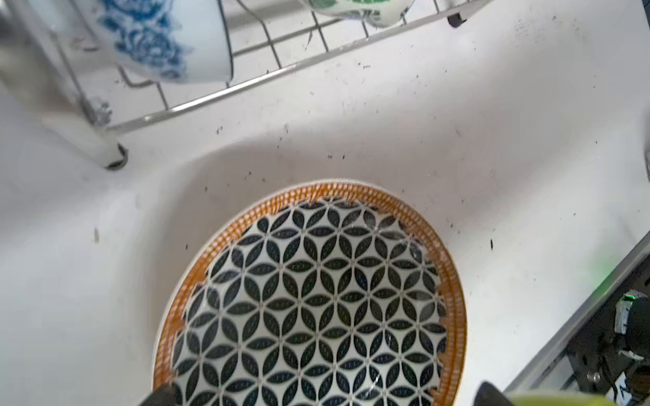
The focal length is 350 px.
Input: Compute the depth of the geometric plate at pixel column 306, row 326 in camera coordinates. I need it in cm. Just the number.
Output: 23.9
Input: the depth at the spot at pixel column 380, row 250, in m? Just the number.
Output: 0.252
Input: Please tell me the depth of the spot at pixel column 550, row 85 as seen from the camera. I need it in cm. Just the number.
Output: 38.4
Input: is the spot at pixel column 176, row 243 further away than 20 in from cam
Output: no
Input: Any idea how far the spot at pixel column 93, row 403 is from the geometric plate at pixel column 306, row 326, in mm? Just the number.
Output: 131
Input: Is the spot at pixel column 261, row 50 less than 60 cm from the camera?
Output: yes
